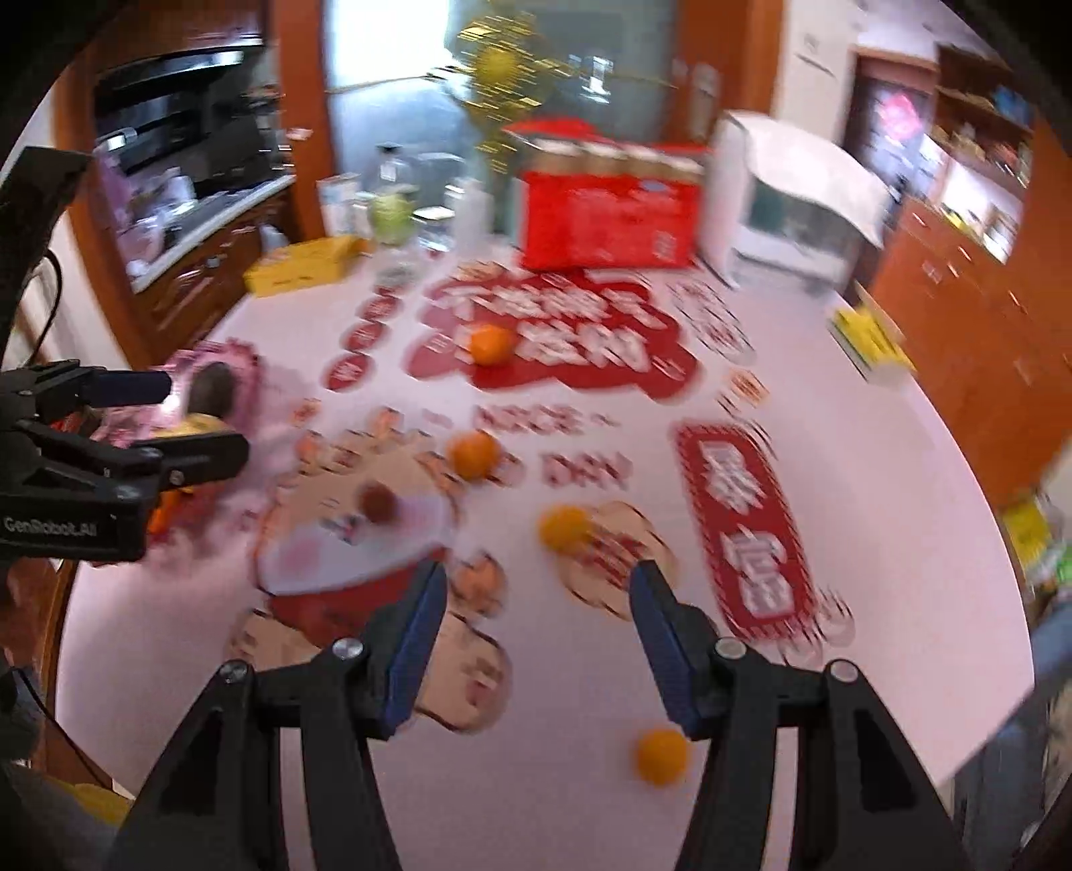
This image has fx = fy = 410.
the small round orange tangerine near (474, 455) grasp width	3.8 cm.
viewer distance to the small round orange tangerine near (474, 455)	29.6 cm.
